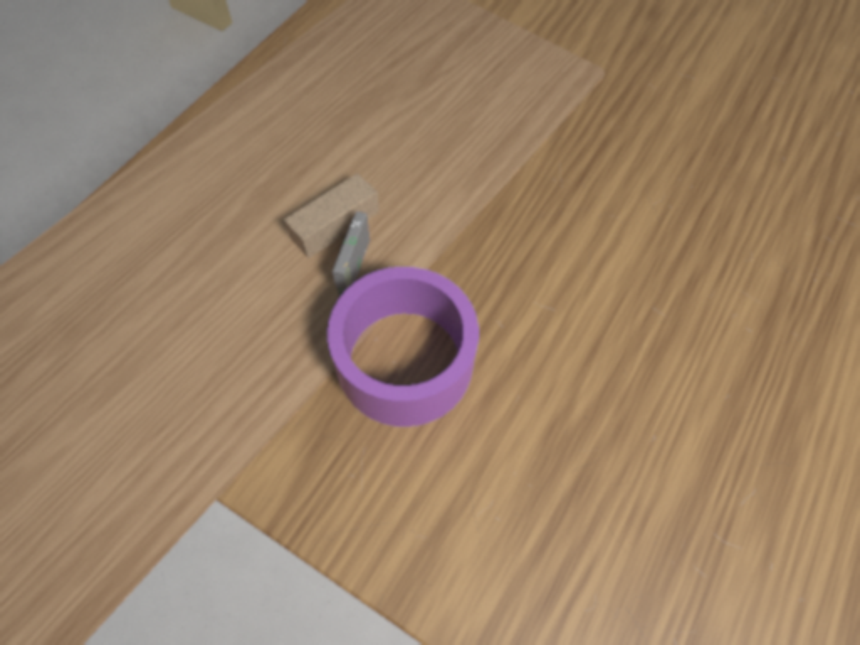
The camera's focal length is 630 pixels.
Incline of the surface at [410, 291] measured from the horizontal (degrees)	90
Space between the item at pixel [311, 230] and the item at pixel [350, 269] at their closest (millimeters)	11
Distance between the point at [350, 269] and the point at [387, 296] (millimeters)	37
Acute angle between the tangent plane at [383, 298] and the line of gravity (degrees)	0
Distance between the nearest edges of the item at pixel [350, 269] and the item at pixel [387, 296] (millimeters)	18
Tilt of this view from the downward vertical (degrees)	28
